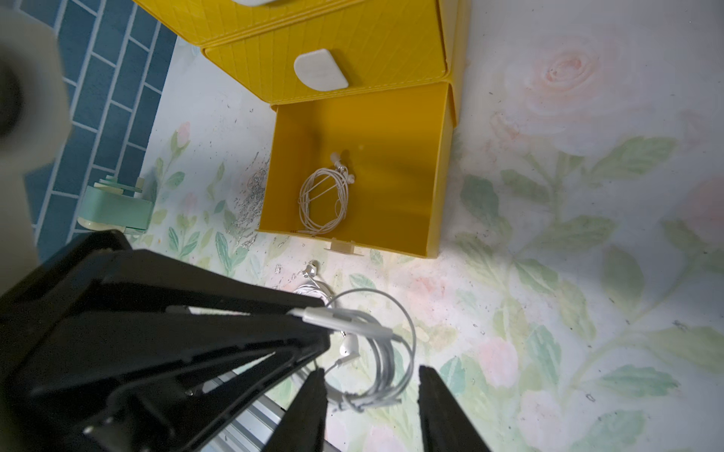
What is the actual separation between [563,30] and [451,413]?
0.323 metres

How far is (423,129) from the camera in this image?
10.80 inches

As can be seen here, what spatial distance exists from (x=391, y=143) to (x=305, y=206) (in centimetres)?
12.6

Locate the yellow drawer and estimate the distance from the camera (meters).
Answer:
(391, 136), 0.288 meters

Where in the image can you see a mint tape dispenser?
[114,208]

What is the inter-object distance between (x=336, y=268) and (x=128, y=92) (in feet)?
1.972

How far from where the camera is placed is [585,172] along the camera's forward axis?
21.7 cm

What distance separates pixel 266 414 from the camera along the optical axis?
315 mm

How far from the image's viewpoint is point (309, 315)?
9.8 centimetres

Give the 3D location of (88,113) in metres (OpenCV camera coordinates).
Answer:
(-0.531, -0.216, 0.486)

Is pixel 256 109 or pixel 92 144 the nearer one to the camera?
pixel 256 109

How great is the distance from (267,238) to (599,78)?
38.7 centimetres

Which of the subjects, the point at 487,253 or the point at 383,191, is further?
the point at 383,191

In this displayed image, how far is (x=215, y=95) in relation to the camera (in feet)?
1.451

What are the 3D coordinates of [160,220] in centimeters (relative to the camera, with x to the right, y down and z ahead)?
(-37.4, -2.3, 46.3)

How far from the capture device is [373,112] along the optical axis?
0.986ft

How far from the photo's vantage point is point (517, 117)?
24.3 cm

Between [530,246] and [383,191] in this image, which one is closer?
[530,246]

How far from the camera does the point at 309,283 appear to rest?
12.31 inches
